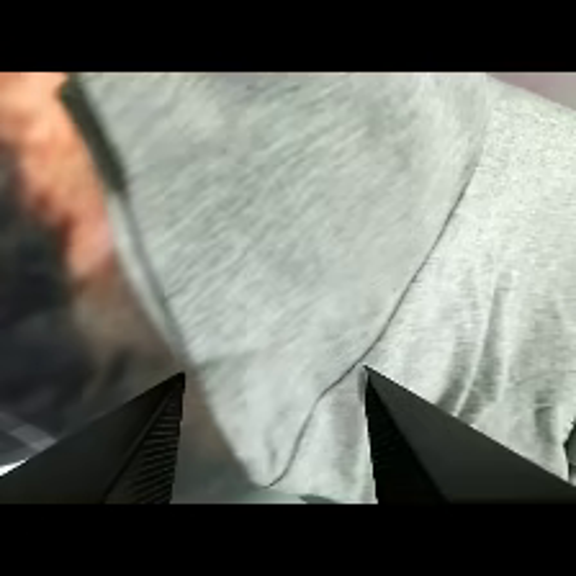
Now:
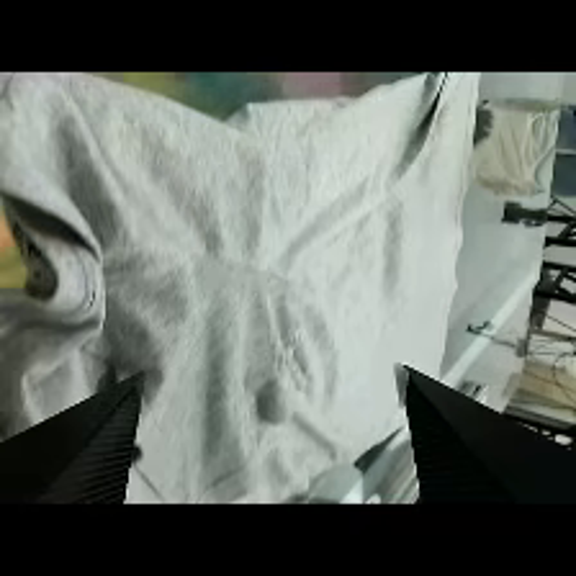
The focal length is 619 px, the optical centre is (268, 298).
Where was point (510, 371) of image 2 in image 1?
out of view
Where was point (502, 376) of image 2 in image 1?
out of view
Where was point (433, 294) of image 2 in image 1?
out of view
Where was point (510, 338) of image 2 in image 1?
out of view
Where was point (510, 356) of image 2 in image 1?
out of view
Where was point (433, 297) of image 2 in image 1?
out of view
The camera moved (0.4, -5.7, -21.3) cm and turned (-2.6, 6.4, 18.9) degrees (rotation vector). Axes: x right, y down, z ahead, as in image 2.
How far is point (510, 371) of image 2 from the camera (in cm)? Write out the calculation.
Match in image 1: out of view, so can't triangulate
Depth by eye ≈ 106.9 cm
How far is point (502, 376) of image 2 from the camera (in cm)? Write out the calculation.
Match in image 1: out of view, so can't triangulate
Depth by eye ≈ 103.2 cm
